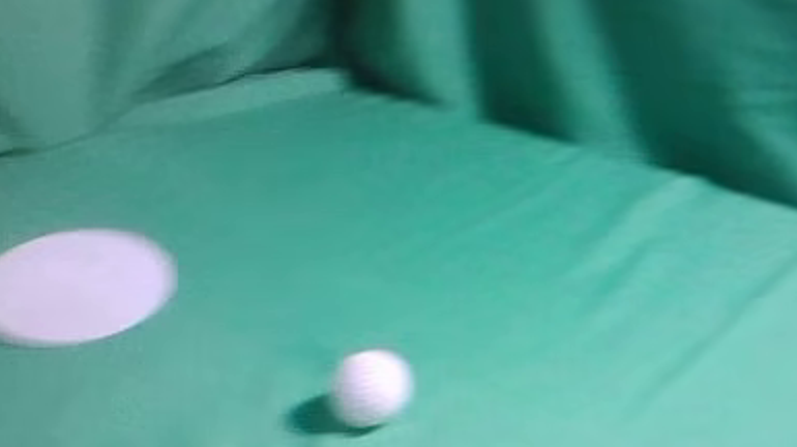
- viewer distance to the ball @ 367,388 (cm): 54
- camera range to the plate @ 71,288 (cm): 67
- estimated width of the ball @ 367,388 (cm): 4
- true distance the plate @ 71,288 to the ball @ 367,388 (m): 0.26
